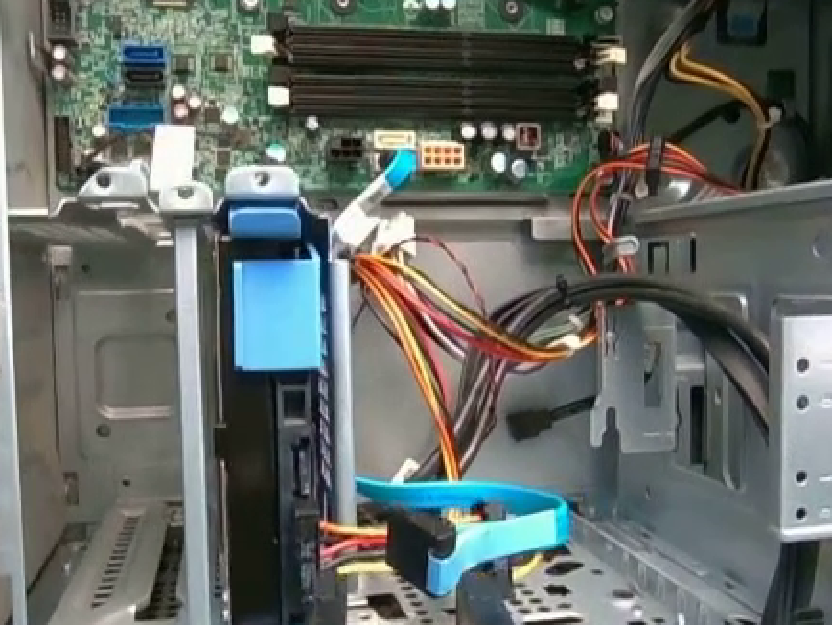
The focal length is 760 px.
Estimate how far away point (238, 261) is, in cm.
18.4
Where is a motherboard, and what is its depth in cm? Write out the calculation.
Location: (298, 2)
Opposite edges: (46, 21), (614, 21)
Span in pixels = 614 − 46 = 568 px
Real span ≈ 24.2 cm
Depth = focal length × real span ÷ span in pixels = 760 × 24.2 ÷ 568 = 32.4 cm
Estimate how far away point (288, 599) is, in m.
0.190
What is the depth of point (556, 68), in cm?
33.2
